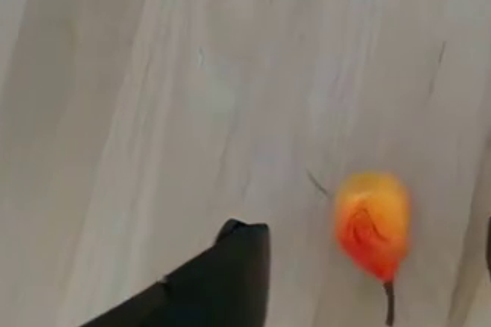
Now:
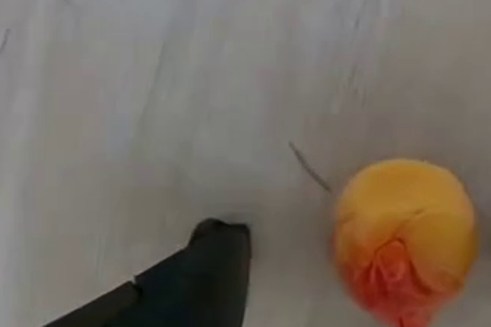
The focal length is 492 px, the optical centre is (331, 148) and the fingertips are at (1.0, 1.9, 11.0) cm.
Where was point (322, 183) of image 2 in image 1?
[325, 193]
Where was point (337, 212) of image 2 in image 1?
[334, 204]
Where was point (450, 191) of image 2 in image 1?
[395, 186]
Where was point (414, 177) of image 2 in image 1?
[375, 179]
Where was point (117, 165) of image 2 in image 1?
[207, 190]
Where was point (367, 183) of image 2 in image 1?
[349, 186]
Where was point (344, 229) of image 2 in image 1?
[336, 212]
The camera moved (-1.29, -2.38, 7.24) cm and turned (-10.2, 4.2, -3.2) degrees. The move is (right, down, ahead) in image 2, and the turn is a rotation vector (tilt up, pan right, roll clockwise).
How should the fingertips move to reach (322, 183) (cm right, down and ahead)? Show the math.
Match in image 1: (325, 193)
Lens distortion: small
With the camera's turn undone = (325, 193) rotated by (10.2, -4.2, 3.2) degrees = (289, 104)
Parallax in y = 104 - 183 = -79 px
Pixels from centre = 104 - 148 = -44 px
Depth = (focal length × move down - pixels from centre × move ahead) / parallax = (492 × (-2.38) - (-44) × 7.24) / (-79) = (-1170.96 - (-318.56)) / (-79) = -852.4 / (-79) = 10.8 cm
Right of the camera = (x - centre x) × depth / focal length = (322 - 331) × 10.8 / 492 = -0.2 cm
Down from the camera = (y - centre y) × depth / focal length = (183 - 148) × 10.8 / 492 = 0.8 cm
Offset = (right, down, depth) - fingertips = (-0.2, 0.8, 10.8) - (1.0, 1.9, 11.0) = (-1.2, -1.1, -0.2) cm
Between the fingers? maybe
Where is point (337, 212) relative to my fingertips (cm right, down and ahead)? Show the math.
Match in image 1: (334, 204)
Lens distortion: small
With the camera's turn undone = (334, 204) rotated by (10.2, -4.2, 3.2) degrees = (297, 115)
Parallax in y = 115 - 212 = -97 px
Pixels from centre = 115 - 148 = -33 px
Depth = (focal length × move down - pixels from centre × move ahead) / parallax = (492 × (-2.38) - (-33) × 7.24) / (-97) = (-1170.96 - (-238.92)) / (-97) = -932.04 / (-97) = 9.6 cm
Right of the camera = (x - centre x) × depth / focal length = (337 - 331) × 9.6 / 492 = 0.1 cm
Down from the camera = (y - centre y) × depth / focal length = (212 - 148) × 9.6 / 492 = 1.2 cm
Offset = (right, down, depth) - fingertips = (0.1, 1.2, 9.6) - (1.0, 1.9, 11.0) = (-0.9, -0.7, -1.4) cm
Between the fingers? maybe
